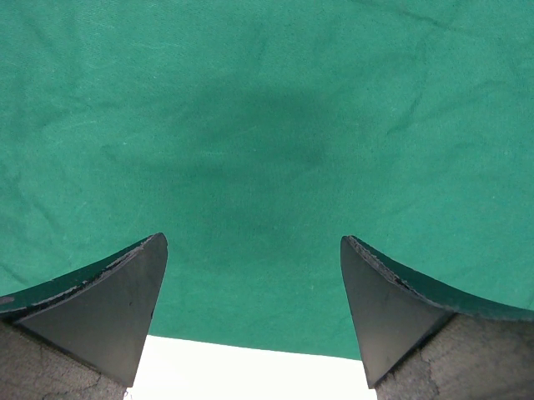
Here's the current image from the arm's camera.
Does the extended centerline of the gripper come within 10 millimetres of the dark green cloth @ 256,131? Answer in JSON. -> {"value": false}
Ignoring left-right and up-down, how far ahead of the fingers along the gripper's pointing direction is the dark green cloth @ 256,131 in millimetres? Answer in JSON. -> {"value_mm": 111}
